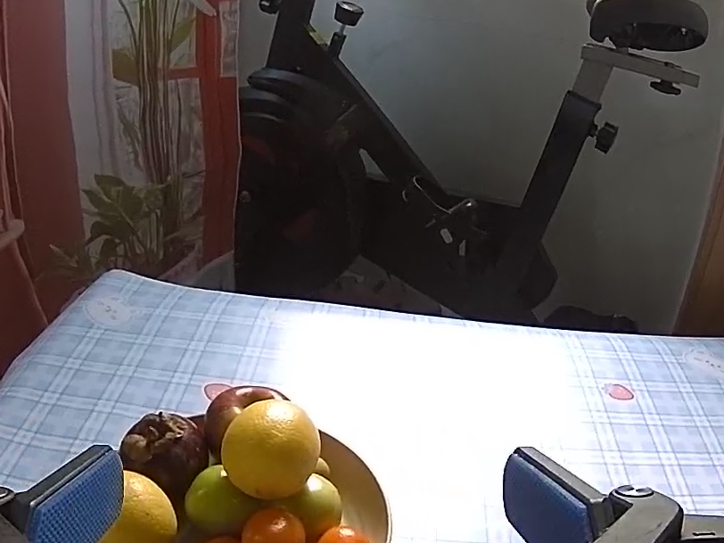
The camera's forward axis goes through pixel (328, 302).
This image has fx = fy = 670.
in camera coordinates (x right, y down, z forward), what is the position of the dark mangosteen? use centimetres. (-8.6, 8.8, 38.8)
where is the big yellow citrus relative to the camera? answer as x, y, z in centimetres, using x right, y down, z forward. (-2.2, 7.9, 35.4)
